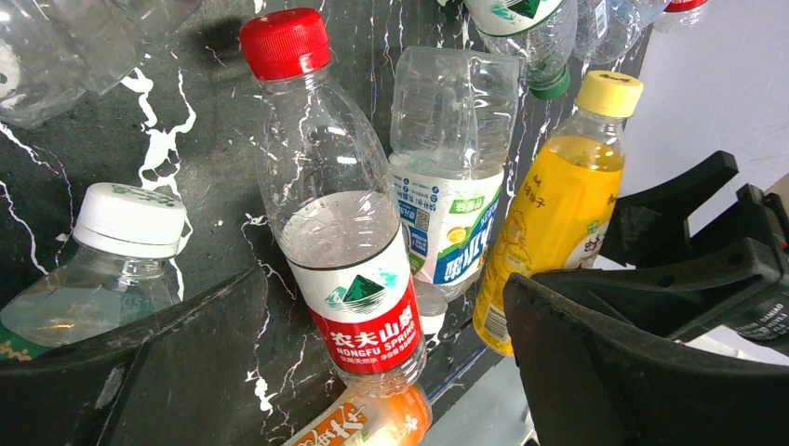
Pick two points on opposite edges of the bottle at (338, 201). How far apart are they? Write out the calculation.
Real size ≈ 5.5 cm
Endpoints: (269, 217), (390, 190)
Size in pixels = √((390 − 269)² + (217 − 190)²) = 124 px
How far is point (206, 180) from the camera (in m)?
0.18
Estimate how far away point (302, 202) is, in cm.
16.4
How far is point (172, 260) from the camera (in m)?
0.18
